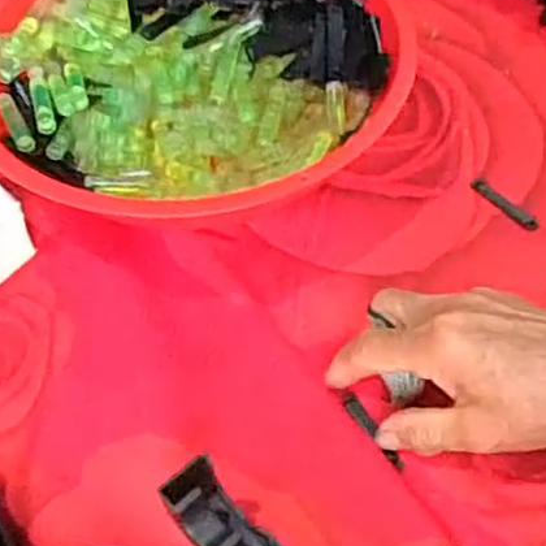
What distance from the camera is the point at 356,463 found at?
1.298ft

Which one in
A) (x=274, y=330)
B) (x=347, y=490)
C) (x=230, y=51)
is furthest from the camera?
(x=230, y=51)

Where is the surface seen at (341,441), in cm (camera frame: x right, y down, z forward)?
(3.3, 8.2, 40.4)

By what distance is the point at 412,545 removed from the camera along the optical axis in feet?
1.191

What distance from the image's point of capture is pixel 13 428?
405mm

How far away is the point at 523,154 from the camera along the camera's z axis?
19.70 inches

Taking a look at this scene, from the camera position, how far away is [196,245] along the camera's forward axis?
0.460m

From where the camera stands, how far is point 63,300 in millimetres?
438

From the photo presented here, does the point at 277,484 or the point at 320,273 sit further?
the point at 320,273

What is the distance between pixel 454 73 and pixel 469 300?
0.239 meters

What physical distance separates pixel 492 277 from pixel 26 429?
0.253m

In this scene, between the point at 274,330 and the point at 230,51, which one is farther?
the point at 230,51

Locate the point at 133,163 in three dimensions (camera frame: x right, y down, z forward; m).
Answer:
(-0.079, -0.062, 0.473)

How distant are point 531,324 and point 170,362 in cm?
18.0

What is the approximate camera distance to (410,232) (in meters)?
0.465

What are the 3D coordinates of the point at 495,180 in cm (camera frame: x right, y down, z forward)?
(13.4, -5.6, 49.1)

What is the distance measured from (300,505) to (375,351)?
0.079 m

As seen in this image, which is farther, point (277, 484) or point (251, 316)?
point (251, 316)

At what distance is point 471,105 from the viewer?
530mm

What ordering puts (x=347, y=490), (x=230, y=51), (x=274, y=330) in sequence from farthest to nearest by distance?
(x=230, y=51)
(x=274, y=330)
(x=347, y=490)

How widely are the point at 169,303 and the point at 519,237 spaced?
0.658 ft

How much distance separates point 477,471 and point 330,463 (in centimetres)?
7.0

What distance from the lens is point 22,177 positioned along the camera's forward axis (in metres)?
0.404
